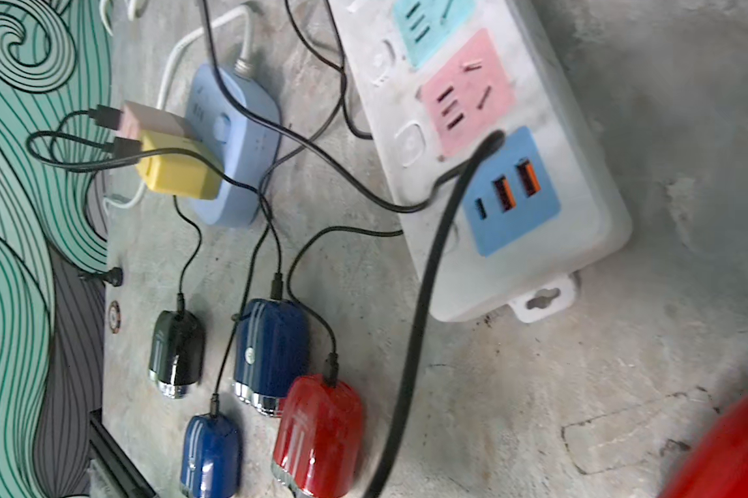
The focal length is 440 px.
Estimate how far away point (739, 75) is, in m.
0.14
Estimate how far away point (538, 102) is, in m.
0.15
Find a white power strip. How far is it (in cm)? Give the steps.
Position in the image: (453, 60)
Edge pixels: (382, 164), (568, 84)
Size in the image = sqrt((568 - 382)**2 + (164 - 84)**2) = 202 px
Actual size ~ 7.9 cm
Depth = focal length * actual size / size in the image = 440 * 7.9 / 202 = 17.2 cm
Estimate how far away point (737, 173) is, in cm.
13.9
